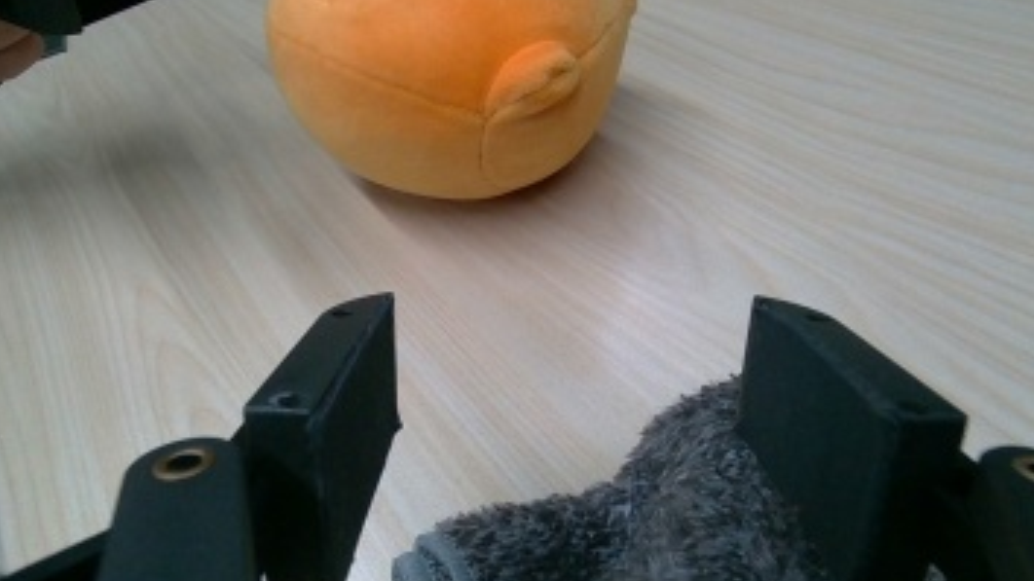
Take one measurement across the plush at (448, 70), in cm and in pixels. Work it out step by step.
Actual span ≈ 12.7 cm
Opposite edges: (276, 70), (617, 70)
Span in the image = 617 − 276 = 341 px
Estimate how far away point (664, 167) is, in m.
0.271
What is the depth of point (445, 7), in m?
0.203
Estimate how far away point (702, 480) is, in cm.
13.2
